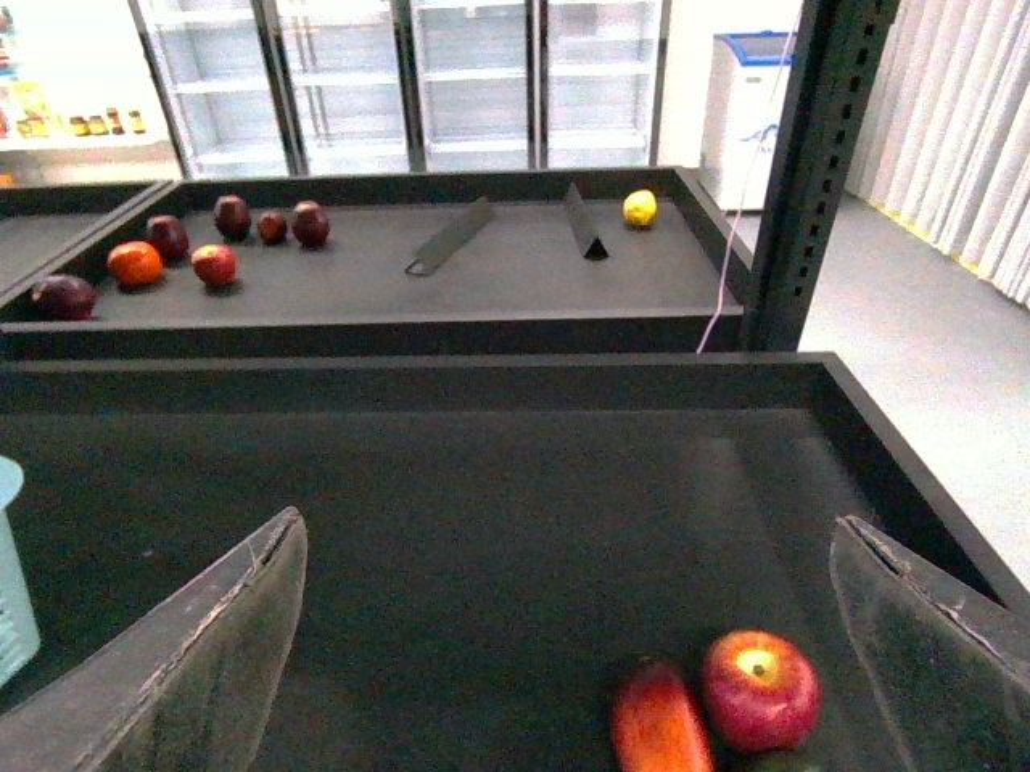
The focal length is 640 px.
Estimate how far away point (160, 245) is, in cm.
118.4
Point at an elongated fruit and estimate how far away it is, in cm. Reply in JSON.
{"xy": [660, 729], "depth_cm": 42.2}
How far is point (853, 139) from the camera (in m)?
0.642
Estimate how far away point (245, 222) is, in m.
1.314
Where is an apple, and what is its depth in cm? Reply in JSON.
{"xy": [757, 690], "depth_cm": 43.2}
